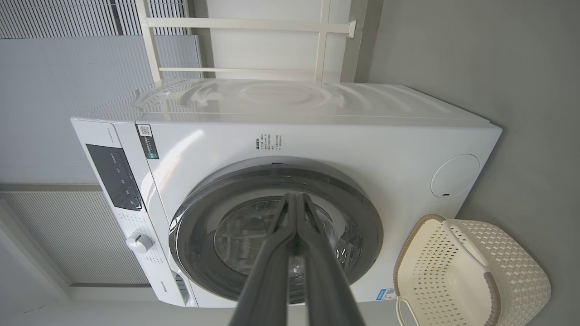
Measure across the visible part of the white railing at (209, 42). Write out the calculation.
Actual span ≈ 78.4 cm
Endpoints: (144, 42), (326, 42)
Span in the image = 326 − 144 = 182 px
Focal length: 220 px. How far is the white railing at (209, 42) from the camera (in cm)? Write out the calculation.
Distance from the camera = focal length × actual span ÷ span in the image = 220 × 78.4 ÷ 182 = 94.8 cm
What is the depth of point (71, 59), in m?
1.019
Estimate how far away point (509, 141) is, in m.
0.402
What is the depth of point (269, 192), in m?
0.412
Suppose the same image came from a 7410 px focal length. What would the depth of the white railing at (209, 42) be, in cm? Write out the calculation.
Distance from the camera = focal length × actual span ÷ span in the image = 7410 × 78.4 ÷ 182 = 3192.0 cm
